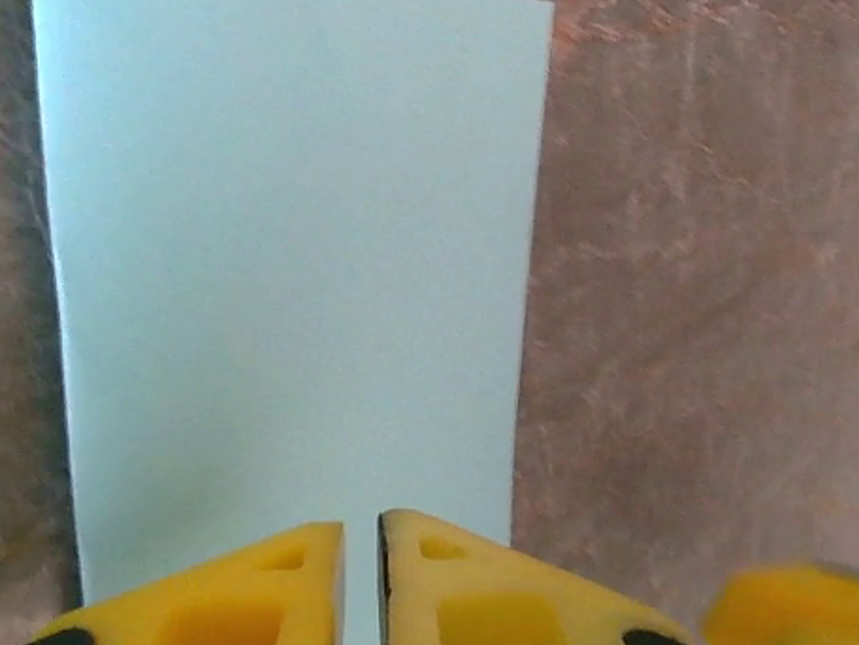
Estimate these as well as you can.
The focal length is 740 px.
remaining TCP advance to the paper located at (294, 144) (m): 0.040
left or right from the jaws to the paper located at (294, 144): left
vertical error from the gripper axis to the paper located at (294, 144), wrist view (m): up 0.041
